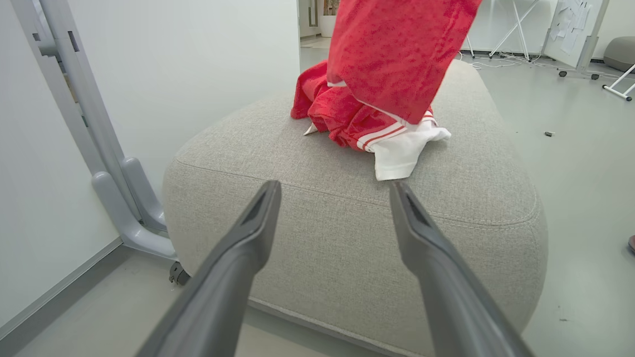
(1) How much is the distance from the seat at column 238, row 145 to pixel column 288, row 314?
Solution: Estimated: 257 mm.
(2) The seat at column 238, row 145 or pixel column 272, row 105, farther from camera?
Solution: Pixel column 272, row 105 lies farther out.
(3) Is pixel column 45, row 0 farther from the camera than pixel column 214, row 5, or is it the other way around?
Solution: That would be pixel column 214, row 5.
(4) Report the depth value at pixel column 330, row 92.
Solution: Roughly 335 mm from the viewpoint.
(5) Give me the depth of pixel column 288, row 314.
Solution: About 402 mm from the camera.
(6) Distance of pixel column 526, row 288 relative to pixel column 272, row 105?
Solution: Close to 445 mm.
